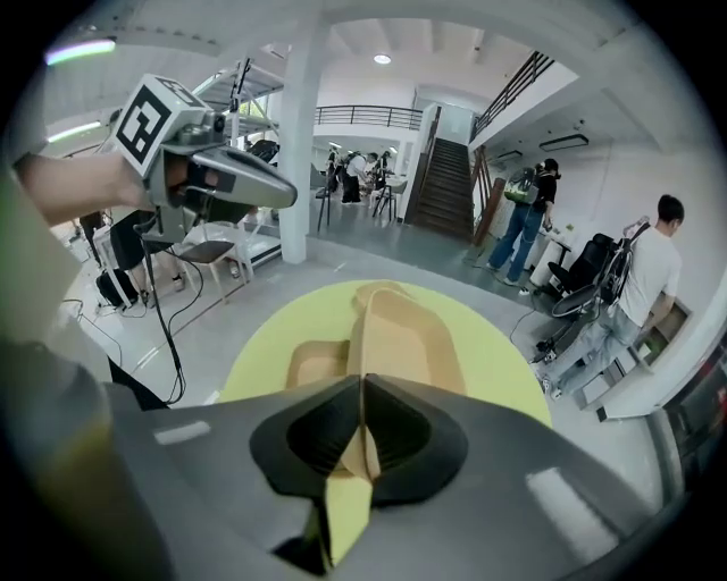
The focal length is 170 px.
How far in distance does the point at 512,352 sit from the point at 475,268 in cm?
192.6

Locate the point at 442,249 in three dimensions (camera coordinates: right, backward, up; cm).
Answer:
(108.7, -221.0, 56.4)

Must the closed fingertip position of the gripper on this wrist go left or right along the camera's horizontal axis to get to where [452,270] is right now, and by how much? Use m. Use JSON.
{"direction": "right", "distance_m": 0.963}

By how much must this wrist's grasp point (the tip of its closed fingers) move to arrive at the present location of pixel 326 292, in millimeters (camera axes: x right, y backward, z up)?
(-79, -286, 48)

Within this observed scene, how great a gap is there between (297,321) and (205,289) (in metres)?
1.651

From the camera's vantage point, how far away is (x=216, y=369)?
808mm

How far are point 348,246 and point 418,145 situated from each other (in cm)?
248.0

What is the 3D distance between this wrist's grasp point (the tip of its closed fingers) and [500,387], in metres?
0.346

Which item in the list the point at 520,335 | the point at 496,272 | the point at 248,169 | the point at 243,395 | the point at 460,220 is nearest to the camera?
the point at 248,169

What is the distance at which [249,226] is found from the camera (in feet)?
6.563

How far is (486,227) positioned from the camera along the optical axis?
2616 mm

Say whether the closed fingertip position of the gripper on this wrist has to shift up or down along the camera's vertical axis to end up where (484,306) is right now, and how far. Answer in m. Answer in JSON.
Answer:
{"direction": "down", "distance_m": 0.124}

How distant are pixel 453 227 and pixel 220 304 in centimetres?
373.4

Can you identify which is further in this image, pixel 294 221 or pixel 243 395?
pixel 294 221

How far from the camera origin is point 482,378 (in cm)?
27.4

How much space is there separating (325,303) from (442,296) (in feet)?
1.072

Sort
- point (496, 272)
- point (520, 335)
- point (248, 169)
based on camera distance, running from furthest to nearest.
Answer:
point (496, 272)
point (520, 335)
point (248, 169)

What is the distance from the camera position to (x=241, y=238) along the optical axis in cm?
130.3

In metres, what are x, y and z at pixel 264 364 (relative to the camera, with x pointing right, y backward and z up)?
(-0.151, -0.226, -0.114)

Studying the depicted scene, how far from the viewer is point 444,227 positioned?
3.015 meters

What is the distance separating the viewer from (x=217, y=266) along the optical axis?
154.8cm

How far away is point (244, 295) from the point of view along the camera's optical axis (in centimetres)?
133.6

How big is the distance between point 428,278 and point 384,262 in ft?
1.535

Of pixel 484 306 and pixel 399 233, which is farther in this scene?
pixel 399 233

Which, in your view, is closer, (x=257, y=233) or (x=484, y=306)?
(x=484, y=306)

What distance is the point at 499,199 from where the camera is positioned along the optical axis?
7.500ft

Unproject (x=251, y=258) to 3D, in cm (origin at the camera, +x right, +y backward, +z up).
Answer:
(-112.2, -152.6, 31.9)
